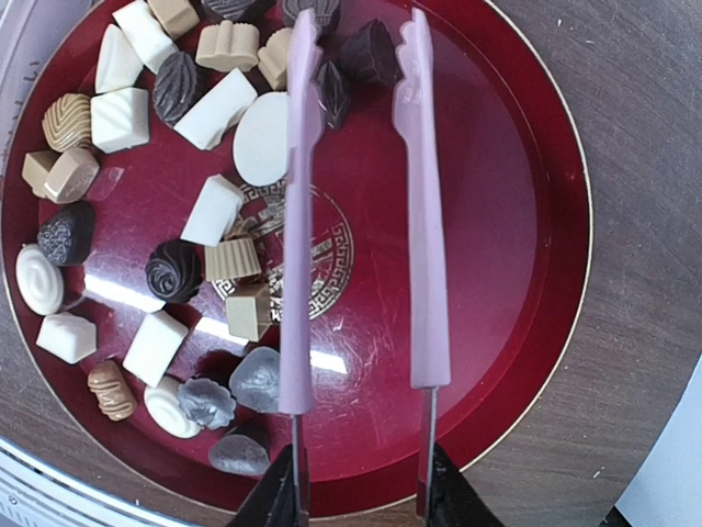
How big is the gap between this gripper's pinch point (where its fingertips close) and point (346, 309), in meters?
0.091

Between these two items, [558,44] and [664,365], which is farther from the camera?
[664,365]

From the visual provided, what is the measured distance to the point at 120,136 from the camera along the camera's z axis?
0.448 ft

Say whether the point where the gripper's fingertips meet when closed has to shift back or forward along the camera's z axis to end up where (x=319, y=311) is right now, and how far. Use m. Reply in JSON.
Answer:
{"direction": "forward", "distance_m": 0.084}

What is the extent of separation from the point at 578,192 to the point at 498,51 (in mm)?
78

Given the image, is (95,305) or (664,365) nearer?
(95,305)

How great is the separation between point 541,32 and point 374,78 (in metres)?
0.108

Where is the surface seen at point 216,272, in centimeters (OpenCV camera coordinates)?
(-5.9, 0.5, 14.9)

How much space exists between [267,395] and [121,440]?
101 millimetres

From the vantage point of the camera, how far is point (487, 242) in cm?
17.8

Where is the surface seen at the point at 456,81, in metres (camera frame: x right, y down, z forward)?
(0.048, -0.086, 0.160)

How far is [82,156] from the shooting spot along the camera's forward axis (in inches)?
5.28

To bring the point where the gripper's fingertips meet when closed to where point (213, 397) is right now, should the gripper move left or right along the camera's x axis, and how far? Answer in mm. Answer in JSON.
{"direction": "left", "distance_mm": 69}

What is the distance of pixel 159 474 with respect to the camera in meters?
0.169

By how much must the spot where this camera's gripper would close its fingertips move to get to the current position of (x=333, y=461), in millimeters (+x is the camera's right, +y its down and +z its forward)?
(-15, 62, 103)

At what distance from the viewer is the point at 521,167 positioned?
0.172 metres

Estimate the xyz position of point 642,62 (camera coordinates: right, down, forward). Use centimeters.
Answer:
(18.6, -13.0, 16.9)

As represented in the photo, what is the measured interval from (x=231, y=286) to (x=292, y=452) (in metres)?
0.101

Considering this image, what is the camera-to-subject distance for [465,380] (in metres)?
0.192

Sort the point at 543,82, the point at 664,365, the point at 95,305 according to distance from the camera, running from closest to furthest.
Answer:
1. the point at 543,82
2. the point at 95,305
3. the point at 664,365

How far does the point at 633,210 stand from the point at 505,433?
15.6cm

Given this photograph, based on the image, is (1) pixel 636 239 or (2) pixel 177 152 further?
(1) pixel 636 239

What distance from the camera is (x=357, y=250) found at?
17.2cm

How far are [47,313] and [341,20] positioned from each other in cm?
20.8

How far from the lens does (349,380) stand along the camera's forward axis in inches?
7.31

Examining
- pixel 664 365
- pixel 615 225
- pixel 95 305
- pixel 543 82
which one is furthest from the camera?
pixel 664 365

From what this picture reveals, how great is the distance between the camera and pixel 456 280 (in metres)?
0.181
